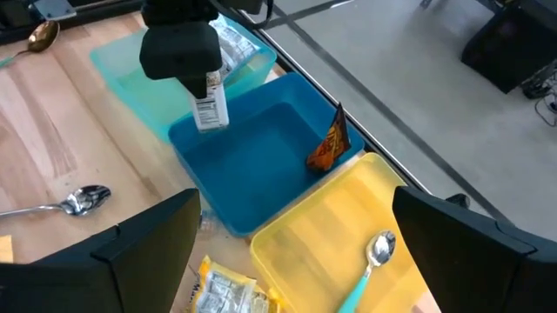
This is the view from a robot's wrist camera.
> If I drag the orange wrapper at (x=328, y=148) straight toward the seasoning jar at (x=210, y=108), which way does it move in the image, left or right?
Left.
> Would the claim 'the seasoning jar at (x=210, y=108) sits to the left of the teal-handled spoon at (x=373, y=260) from the camera's view' be a mistake?
No.
> If the gripper slid straight sideways into the teal-handled spoon at (x=373, y=260), which side of the teal-handled spoon at (x=373, y=260), as the camera sees it, would not take the hit, right or left?
Right.
> Should the gripper head left in the camera's view if it wants to get sideways closer to the orange wrapper at (x=328, y=148)?
No.
